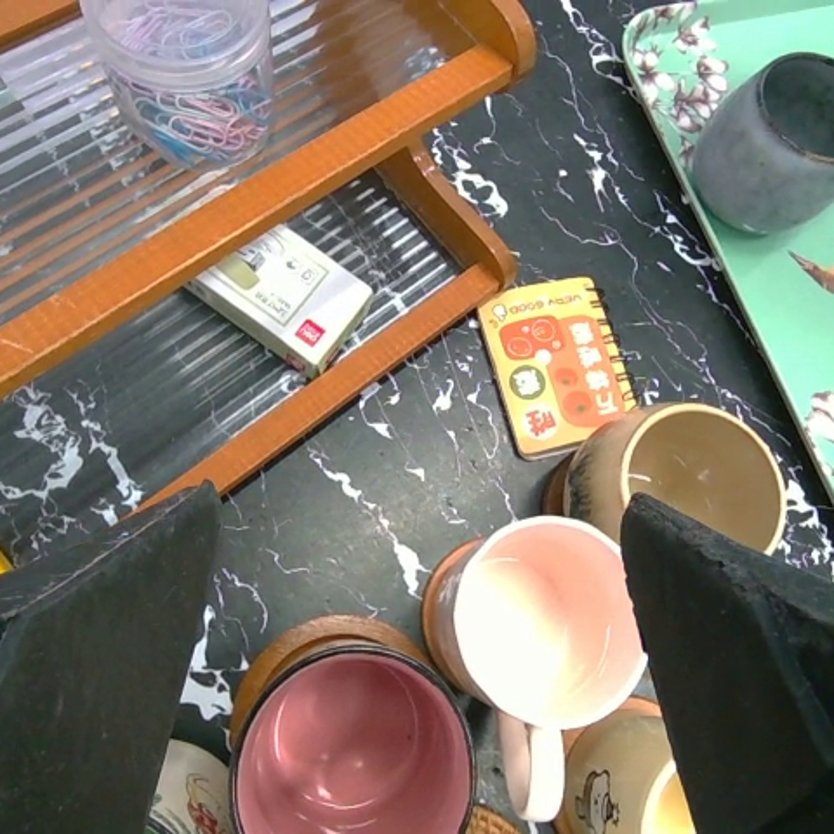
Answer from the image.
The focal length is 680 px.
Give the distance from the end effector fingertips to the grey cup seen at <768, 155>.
roughly 37 cm
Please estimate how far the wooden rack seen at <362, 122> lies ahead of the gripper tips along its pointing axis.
roughly 19 cm
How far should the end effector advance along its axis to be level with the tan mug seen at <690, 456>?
roughly 14 cm
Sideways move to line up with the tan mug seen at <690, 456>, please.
14 cm to the right
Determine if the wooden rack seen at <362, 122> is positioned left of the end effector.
yes
